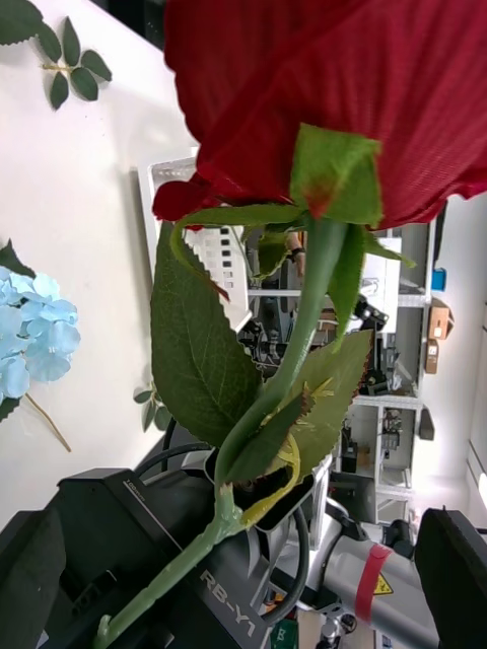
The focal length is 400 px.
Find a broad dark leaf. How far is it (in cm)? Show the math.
Position in the image: (60, 88)
Endpoints: (59, 72), (59, 106)
Span in the image = 106 - 72 = 34 px
Actual span ≈ 4.2 cm
Distance = focal length · actual span / span in the image = 400 · 4.2 / 34 = 49.4 cm
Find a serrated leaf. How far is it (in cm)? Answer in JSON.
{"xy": [93, 62], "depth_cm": 55.5}
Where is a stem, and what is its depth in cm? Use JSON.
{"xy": [56, 431], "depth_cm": 51.7}
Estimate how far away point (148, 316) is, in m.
0.73
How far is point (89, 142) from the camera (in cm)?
56.3
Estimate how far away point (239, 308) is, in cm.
95.4
